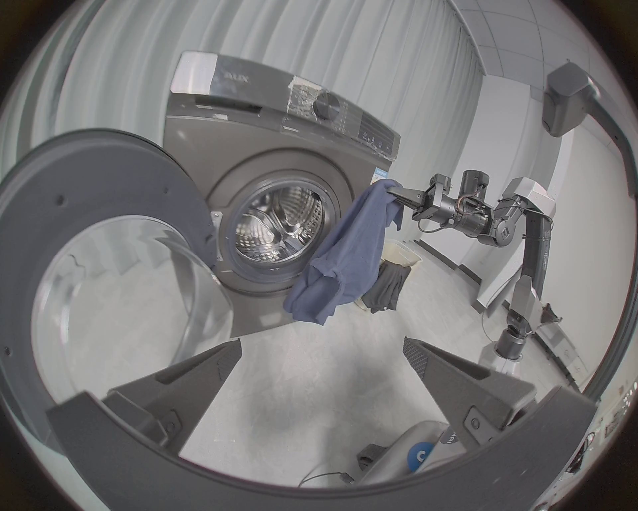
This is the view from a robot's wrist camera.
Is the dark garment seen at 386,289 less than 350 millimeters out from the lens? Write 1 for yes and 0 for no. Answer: 0
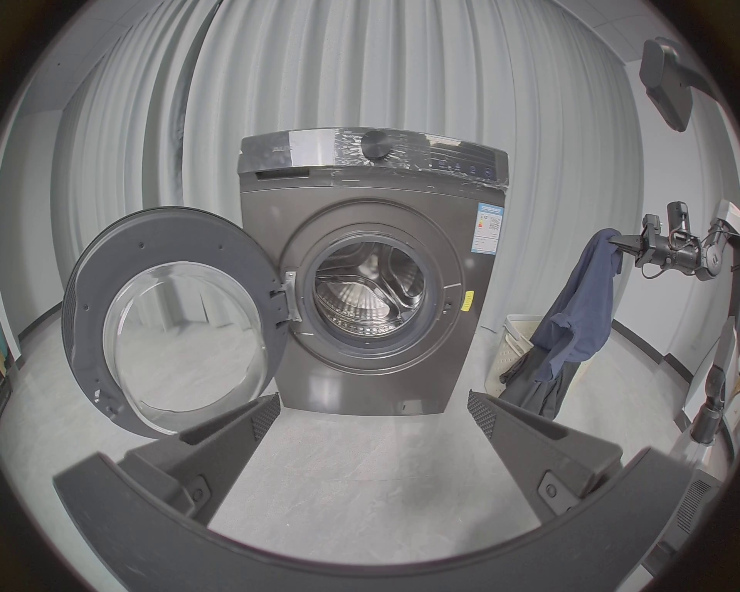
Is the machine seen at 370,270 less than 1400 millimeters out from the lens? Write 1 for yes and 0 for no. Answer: 1
